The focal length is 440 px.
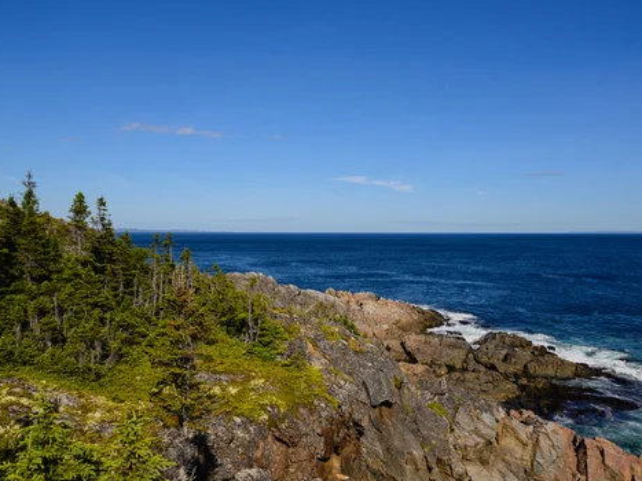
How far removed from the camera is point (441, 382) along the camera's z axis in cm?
4084

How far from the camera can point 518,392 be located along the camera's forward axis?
175ft

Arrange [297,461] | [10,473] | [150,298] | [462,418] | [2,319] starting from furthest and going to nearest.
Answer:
[150,298], [462,418], [2,319], [297,461], [10,473]

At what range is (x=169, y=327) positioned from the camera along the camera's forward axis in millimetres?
24242

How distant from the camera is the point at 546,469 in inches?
1377

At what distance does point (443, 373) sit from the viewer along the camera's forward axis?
2264 inches

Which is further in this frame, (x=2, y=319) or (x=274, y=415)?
(x=2, y=319)

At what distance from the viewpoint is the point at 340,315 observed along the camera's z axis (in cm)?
6530

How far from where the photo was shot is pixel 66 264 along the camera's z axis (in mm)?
39120

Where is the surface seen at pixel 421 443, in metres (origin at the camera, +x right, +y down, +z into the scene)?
(7.62, 15.39, 33.65)

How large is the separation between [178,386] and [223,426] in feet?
11.3

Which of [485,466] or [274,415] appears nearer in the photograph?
[274,415]

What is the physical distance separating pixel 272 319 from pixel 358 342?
25.5 feet

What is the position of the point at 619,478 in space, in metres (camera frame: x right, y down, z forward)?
(22.16, 17.73, 32.79)

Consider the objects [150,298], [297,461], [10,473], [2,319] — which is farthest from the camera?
[150,298]

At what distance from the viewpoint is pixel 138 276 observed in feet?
154

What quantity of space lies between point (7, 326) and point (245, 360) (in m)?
16.8

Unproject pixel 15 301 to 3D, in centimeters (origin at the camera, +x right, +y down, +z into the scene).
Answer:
(-2271, 457, 3329)

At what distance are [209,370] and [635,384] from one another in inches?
2151

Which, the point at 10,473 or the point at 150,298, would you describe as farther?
the point at 150,298

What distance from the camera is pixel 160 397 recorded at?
2484 cm

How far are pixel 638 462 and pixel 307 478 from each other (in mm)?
25890

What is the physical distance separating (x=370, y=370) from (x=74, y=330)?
21.8 metres
